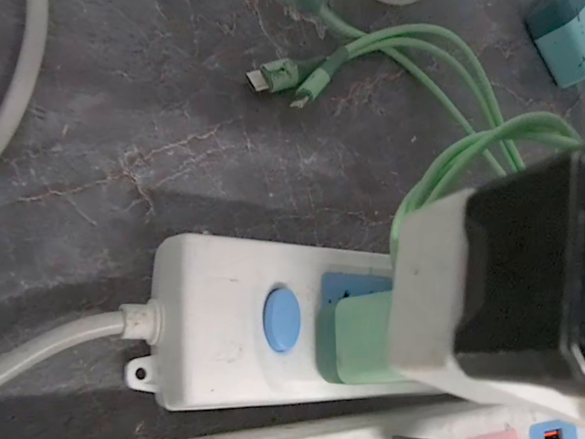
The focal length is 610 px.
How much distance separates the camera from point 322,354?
0.674 ft

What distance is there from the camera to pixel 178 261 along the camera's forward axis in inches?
7.66

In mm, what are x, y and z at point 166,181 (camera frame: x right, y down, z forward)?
(-44, -11, 223)

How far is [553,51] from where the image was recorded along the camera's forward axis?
35.3 centimetres

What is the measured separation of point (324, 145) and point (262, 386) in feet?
0.355

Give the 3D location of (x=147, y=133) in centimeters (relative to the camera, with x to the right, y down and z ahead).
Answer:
(-5.0, -2.7, 22.3)

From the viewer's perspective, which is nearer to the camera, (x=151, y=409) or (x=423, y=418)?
(x=151, y=409)

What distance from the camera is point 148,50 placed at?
0.231 meters

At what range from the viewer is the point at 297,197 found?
251 millimetres

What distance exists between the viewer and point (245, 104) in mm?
248

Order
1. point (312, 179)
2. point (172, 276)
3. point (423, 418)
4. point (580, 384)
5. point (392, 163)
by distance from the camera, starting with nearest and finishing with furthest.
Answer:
point (580, 384)
point (172, 276)
point (423, 418)
point (312, 179)
point (392, 163)

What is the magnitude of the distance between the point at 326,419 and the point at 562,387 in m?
0.133

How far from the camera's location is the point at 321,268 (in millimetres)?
215

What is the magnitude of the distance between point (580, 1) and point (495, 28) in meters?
0.050

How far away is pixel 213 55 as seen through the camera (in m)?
0.245

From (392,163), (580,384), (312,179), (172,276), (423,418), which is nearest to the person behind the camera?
(580,384)

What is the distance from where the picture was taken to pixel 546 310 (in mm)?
92

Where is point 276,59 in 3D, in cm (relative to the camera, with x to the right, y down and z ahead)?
(-0.6, -5.9, 26.0)

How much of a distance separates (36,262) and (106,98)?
0.058 metres

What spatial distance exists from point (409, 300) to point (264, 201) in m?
0.118

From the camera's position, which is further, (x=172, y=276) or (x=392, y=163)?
(x=392, y=163)

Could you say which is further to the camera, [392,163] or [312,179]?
[392,163]
